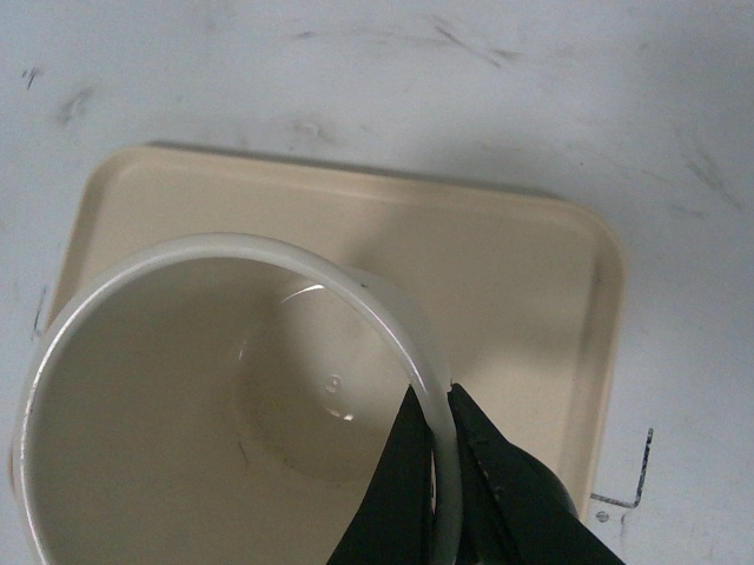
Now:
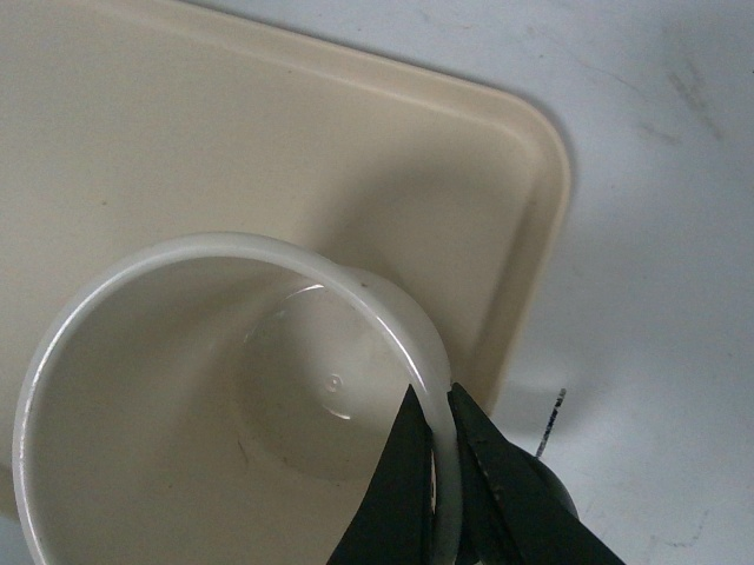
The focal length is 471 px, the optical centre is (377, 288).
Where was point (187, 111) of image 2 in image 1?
[304, 241]
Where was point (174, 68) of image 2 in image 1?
[289, 209]
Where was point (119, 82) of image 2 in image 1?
[245, 226]
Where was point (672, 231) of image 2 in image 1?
[715, 287]
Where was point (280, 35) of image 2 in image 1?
[372, 176]
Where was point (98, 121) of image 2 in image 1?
hidden
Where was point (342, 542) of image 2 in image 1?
on the gripper
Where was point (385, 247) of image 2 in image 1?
[482, 330]
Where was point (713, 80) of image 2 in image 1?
[724, 164]
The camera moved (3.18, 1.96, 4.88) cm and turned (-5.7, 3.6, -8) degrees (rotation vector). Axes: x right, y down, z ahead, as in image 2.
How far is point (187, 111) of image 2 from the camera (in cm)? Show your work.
Match in image 1: (304, 241)
Lens distortion: small
With the camera's turn undone = (304, 241) rotated by (5.7, -3.6, 8) degrees = (283, 180)
Parallax in x = 283 - 187 = 96 px
Pixels from centre = 283 - 377 = -94 px
Depth = (focal length × move right - pixels from centre × move ahead) / parallax = (471 × 3.18 - (-94) × 4.88) / 96 = (1497.78 - (-458.72)) / 96 = 1956.5 / 96 = 20.4 cm
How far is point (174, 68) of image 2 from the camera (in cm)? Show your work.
Match in image 1: (289, 209)
Lens distortion: small
With the camera's turn undone = (289, 209) rotated by (5.7, -3.6, 8) degrees = (271, 144)
Parallax in x = 271 - 174 = 97 px
Pixels from centre = 271 - 377 = -106 px
Depth = (focal length × move right - pixels from centre × move ahead) / parallax = (471 × 3.18 - (-106) × 4.88) / 97 = (1497.78 - (-517.28)) / 97 = 2015.06 / 97 = 20.8 cm
